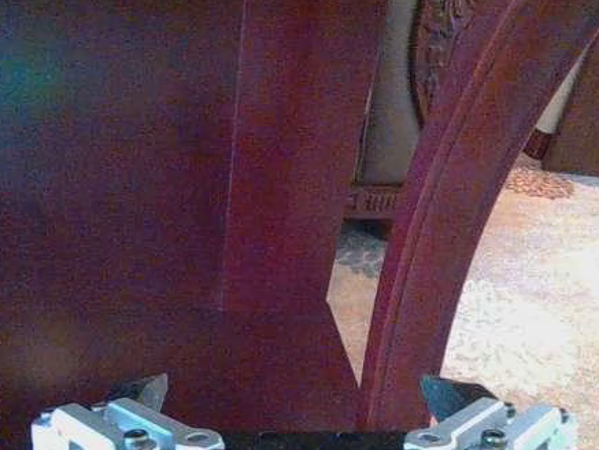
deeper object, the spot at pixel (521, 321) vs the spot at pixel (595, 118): the spot at pixel (595, 118)
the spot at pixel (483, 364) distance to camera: 97.4 cm
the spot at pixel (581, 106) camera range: 178.0 cm
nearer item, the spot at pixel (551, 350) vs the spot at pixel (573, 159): the spot at pixel (551, 350)
